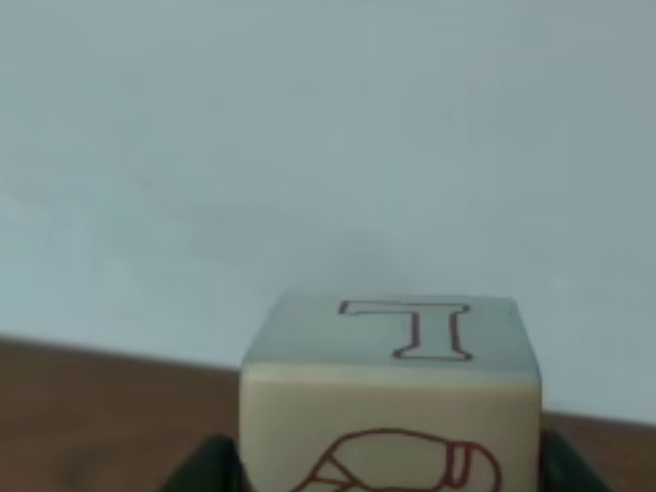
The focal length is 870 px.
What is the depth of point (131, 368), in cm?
63.9
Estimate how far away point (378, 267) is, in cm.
58.1
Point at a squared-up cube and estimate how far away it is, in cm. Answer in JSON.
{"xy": [389, 392], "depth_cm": 8.6}
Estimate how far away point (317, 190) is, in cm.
55.1
